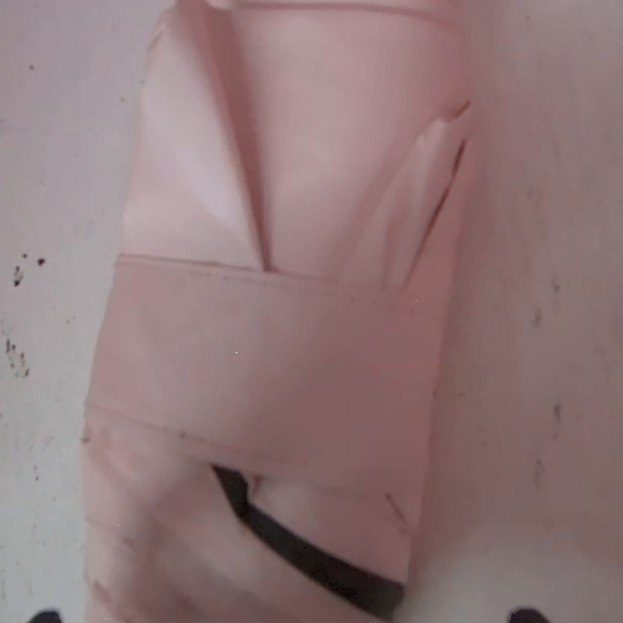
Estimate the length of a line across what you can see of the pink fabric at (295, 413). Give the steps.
Real size ~ 6.3 cm
Edges: (91, 383), (426, 433)
Apparent size = sqrt((426 - 91)**2 + (433 - 383)**2) = 339 px
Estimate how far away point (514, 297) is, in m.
0.126
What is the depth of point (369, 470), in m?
0.102
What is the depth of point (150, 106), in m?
0.107
